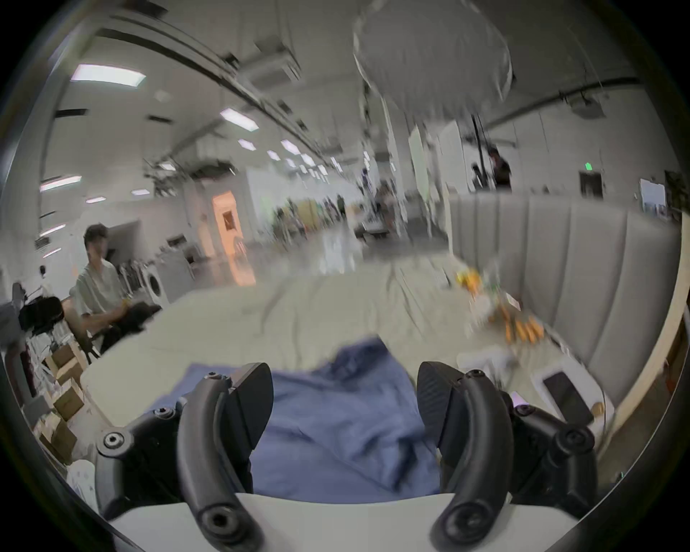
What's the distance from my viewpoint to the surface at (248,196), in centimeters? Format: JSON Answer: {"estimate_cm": 665.8}
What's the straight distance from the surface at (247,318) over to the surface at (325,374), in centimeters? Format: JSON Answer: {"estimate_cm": 52.3}
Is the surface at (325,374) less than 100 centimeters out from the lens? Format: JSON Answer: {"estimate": true}
